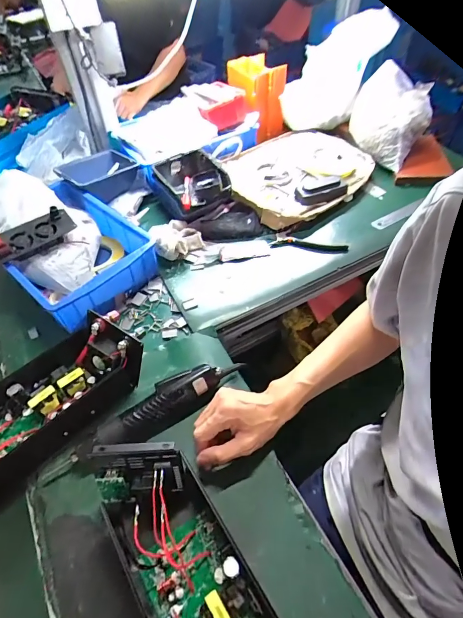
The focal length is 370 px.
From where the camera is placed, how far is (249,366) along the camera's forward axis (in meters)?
1.213

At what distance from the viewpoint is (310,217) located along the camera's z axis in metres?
0.705

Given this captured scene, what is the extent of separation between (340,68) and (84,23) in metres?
0.521

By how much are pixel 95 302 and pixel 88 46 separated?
43.2 centimetres

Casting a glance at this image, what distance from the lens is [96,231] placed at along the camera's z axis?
0.666 metres

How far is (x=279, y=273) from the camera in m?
0.662

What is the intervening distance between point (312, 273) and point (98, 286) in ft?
1.172

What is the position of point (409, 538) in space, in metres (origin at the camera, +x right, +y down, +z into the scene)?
(0.206, 0.266, 0.428)

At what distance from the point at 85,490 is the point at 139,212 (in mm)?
508

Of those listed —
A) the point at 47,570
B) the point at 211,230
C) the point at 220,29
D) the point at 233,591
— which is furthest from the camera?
the point at 220,29

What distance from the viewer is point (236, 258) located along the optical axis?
67.8cm

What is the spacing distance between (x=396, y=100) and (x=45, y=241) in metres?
0.746

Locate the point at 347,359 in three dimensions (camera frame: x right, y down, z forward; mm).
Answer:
(152, 66, 485)

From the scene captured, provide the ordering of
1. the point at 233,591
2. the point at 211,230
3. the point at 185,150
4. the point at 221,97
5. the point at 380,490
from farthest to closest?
the point at 185,150, the point at 221,97, the point at 211,230, the point at 380,490, the point at 233,591

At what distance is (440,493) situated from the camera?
323 millimetres

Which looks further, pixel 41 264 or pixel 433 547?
pixel 41 264

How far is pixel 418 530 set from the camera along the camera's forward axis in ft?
1.390

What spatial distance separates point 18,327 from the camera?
0.610m

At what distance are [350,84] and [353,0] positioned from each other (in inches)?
16.90

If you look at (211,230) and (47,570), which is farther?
(211,230)

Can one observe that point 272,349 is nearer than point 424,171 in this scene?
No

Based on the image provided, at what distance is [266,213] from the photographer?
68.9cm

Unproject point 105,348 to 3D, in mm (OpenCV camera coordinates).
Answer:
(-175, 55, 512)
